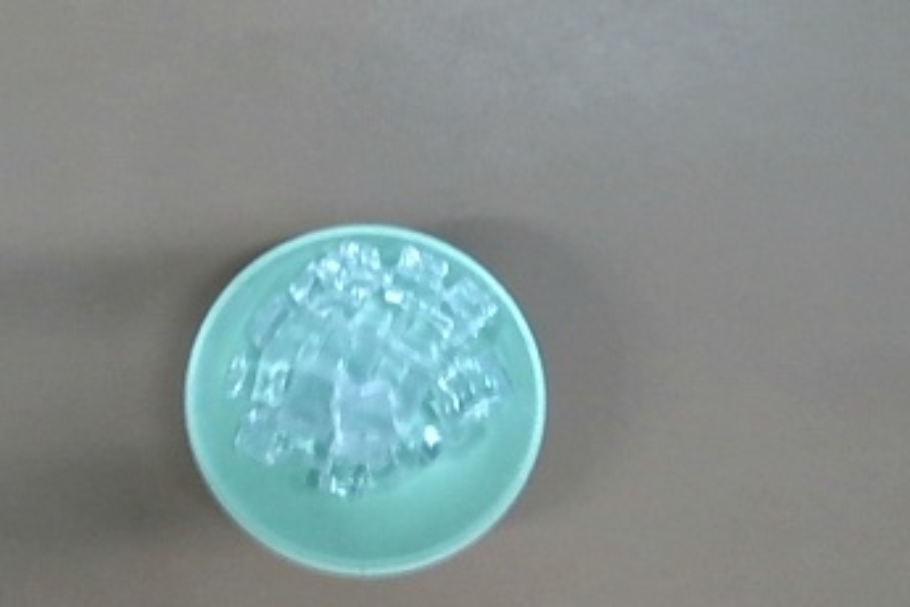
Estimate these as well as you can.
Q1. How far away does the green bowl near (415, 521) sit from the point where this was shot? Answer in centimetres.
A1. 40.6 cm

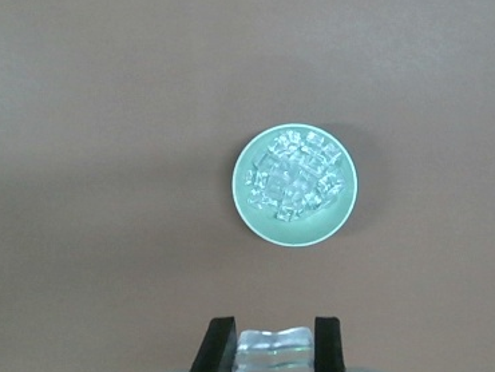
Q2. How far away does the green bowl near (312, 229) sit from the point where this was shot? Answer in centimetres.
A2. 58.0 cm

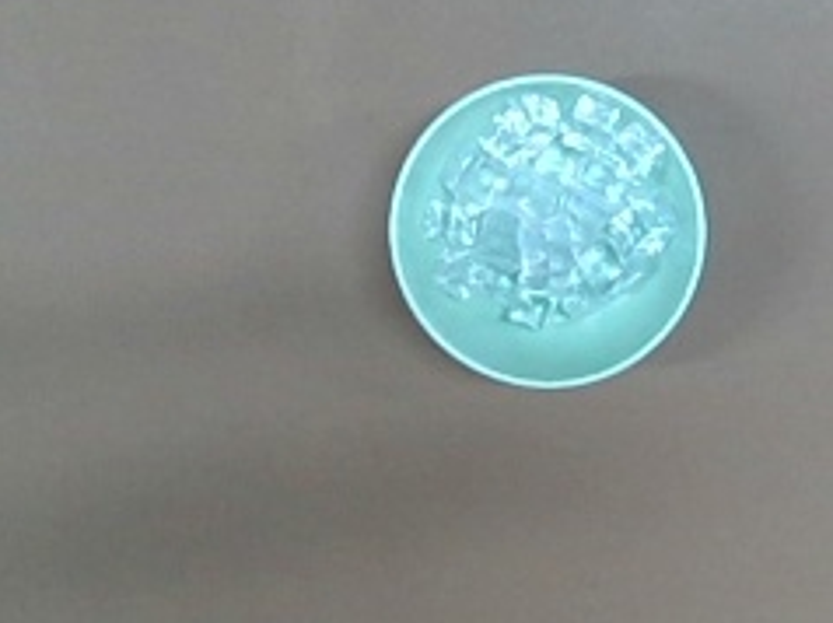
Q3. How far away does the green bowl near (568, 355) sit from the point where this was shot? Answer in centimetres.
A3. 59.9 cm

